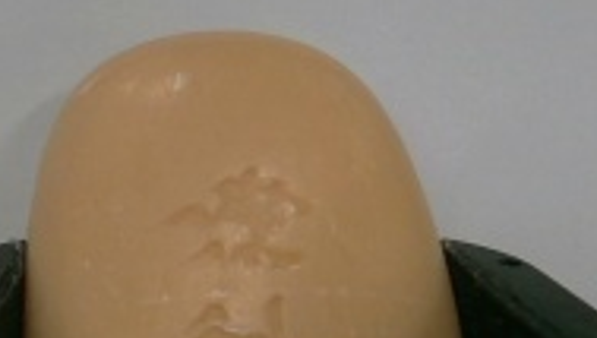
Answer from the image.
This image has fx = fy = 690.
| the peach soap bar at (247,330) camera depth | 7 cm. |
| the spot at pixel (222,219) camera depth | 8 cm. |
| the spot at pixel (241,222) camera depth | 8 cm. |
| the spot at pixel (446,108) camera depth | 14 cm. |
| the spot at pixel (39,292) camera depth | 8 cm. |
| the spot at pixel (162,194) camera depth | 8 cm. |
